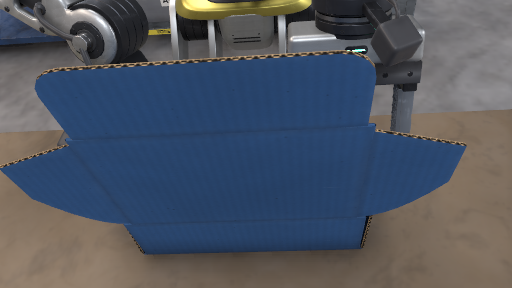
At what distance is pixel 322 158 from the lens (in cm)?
35.3

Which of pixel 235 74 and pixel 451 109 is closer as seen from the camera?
pixel 235 74

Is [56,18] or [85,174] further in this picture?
[56,18]

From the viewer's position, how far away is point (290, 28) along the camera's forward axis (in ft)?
1.333

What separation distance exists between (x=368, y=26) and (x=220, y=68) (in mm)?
155

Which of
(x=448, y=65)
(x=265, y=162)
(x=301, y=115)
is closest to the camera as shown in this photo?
(x=301, y=115)

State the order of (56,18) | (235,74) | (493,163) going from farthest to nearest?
(493,163) > (56,18) > (235,74)

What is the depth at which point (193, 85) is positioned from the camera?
284mm

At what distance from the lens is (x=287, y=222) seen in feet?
1.481

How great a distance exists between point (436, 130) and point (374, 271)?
21.8 cm

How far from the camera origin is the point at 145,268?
516 millimetres

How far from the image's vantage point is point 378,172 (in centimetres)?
36.9

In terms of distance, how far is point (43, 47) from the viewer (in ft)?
7.128

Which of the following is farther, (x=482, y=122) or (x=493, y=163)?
(x=482, y=122)

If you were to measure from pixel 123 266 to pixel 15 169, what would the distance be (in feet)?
0.643

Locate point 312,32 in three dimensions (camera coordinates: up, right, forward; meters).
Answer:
(0.093, 0.047, 0.390)

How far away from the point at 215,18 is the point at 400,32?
708mm

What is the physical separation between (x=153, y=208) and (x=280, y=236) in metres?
0.134

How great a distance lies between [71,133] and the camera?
1.077ft

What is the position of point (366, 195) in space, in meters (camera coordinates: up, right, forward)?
(-0.045, 0.095, 0.403)

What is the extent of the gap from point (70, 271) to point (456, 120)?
1.669 ft

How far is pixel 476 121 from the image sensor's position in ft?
1.986

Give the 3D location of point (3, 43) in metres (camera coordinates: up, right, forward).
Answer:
(0.432, -1.086, 2.005)
